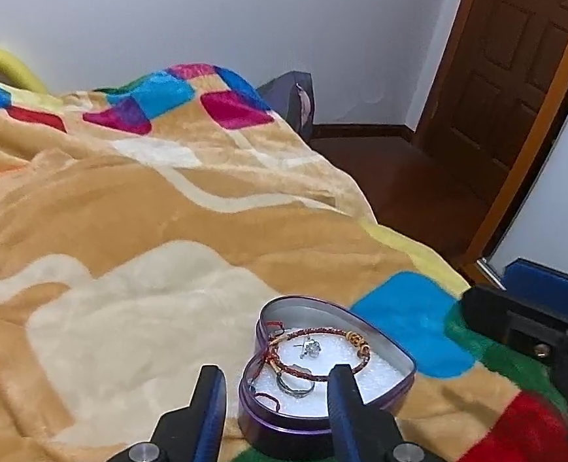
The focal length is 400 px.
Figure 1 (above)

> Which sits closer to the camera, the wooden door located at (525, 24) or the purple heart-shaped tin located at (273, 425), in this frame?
the purple heart-shaped tin
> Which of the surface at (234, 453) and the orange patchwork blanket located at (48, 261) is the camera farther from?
the orange patchwork blanket located at (48, 261)
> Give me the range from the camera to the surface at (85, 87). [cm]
126.6 cm
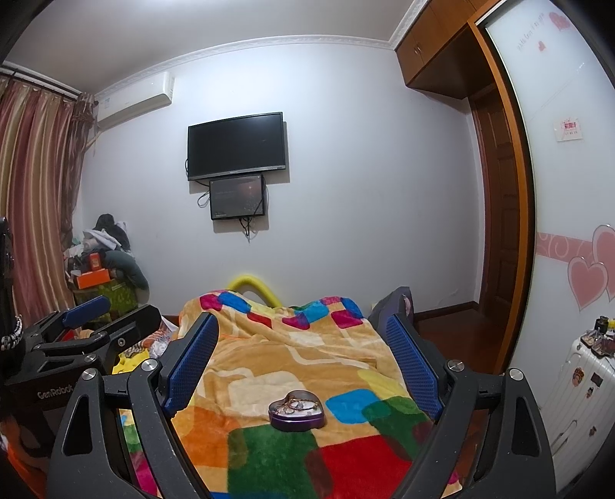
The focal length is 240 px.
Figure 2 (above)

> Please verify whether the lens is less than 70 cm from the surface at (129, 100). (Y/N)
N
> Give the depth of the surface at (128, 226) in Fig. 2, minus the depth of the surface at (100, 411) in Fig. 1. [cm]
145.6 cm
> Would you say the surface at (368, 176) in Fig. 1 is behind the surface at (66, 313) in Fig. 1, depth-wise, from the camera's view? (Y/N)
Y
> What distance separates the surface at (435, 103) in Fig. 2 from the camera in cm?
154.8 cm
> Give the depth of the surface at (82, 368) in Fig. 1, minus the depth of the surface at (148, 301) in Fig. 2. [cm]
-155.2 cm
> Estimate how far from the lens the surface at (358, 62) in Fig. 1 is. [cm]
183.0 cm
